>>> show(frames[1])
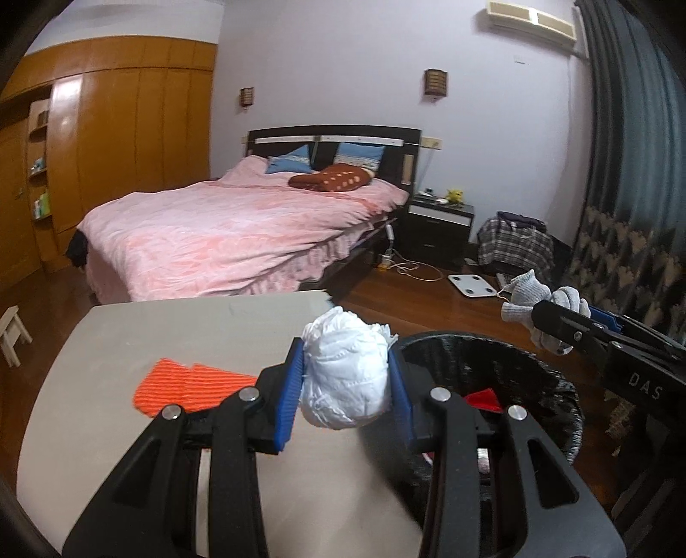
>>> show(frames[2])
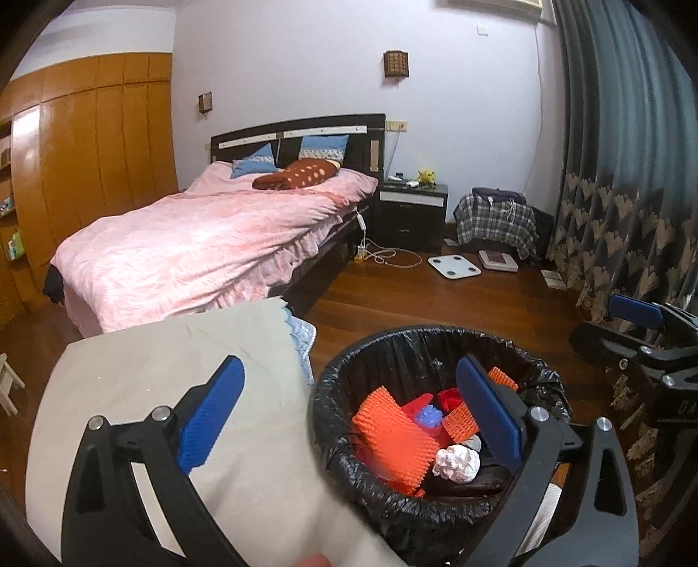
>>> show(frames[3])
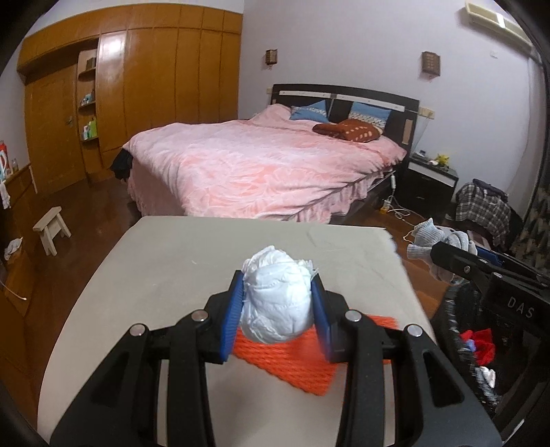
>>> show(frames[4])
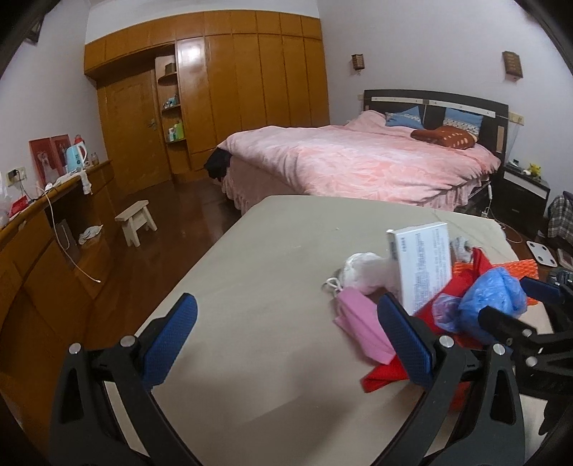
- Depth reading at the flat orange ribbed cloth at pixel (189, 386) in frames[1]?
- Roughly 0.26 meters.
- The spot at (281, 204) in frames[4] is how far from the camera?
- It's 0.49 meters away.
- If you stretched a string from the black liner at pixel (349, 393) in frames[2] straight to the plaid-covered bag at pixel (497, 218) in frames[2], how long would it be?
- Best guess: 1.83 meters.
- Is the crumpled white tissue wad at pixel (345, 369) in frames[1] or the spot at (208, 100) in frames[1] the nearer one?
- The nearer one is the crumpled white tissue wad at pixel (345, 369) in frames[1].
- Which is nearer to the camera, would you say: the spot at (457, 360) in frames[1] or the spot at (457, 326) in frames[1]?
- Pretty sure it's the spot at (457, 360) in frames[1].
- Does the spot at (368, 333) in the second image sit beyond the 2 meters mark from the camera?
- No
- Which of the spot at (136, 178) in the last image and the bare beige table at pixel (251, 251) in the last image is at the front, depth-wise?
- The bare beige table at pixel (251, 251) in the last image is nearer the lens.
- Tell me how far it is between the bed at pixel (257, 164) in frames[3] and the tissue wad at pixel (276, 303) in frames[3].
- Roughly 0.65 meters in a straight line.
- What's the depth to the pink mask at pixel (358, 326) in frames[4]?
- Looks like 0.18 meters.
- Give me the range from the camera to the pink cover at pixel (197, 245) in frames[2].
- 0.78 meters or so.
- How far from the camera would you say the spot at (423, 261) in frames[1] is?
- Roughly 1.98 meters from the viewpoint.
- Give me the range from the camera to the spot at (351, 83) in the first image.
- Depth: 1.96 meters.
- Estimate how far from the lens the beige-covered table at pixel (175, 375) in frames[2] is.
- I'd estimate 0.34 meters.
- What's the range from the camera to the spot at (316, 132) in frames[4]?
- It's about 1.59 meters away.
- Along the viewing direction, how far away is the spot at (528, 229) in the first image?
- I'd estimate 1.59 meters.
